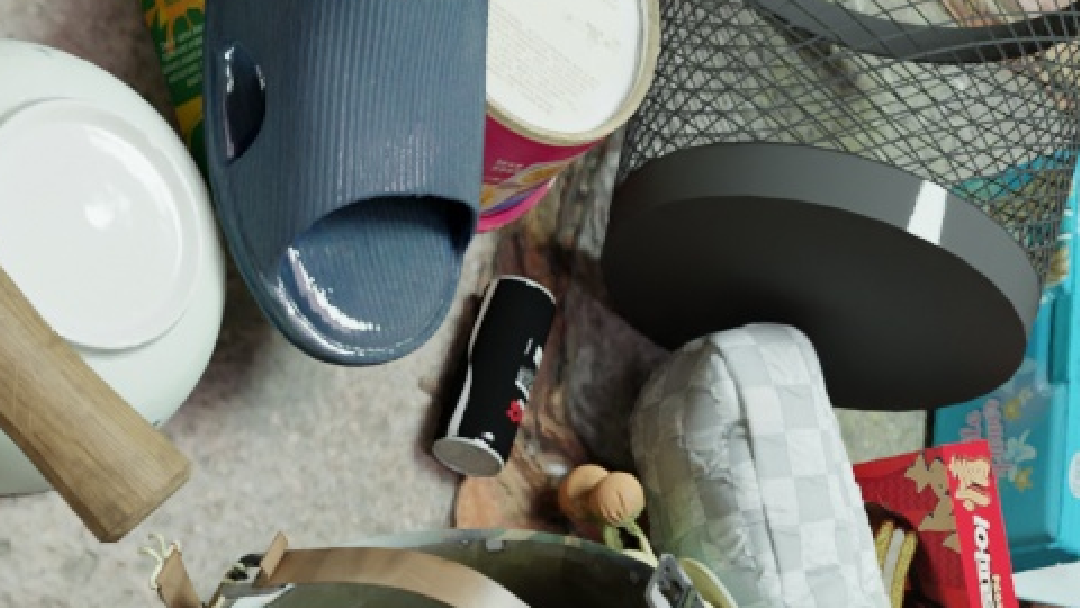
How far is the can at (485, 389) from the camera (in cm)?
84.9
